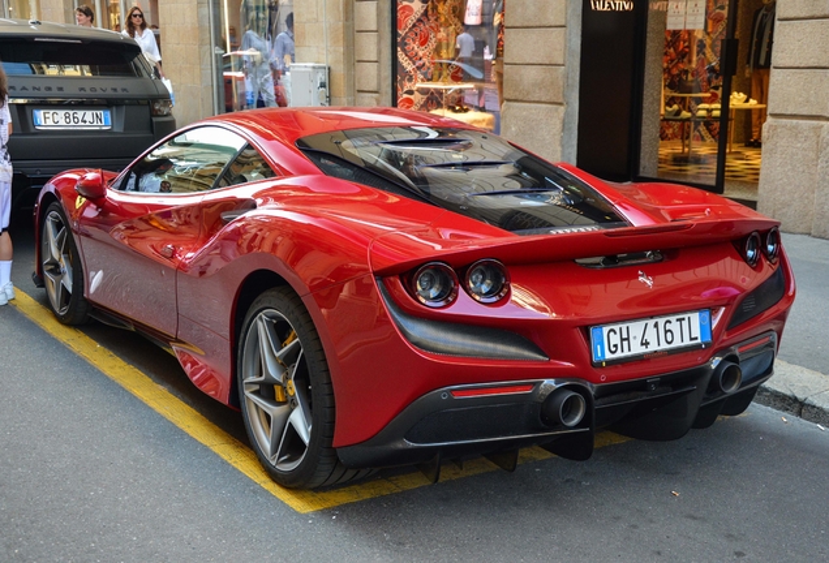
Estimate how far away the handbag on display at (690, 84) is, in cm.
1192.2
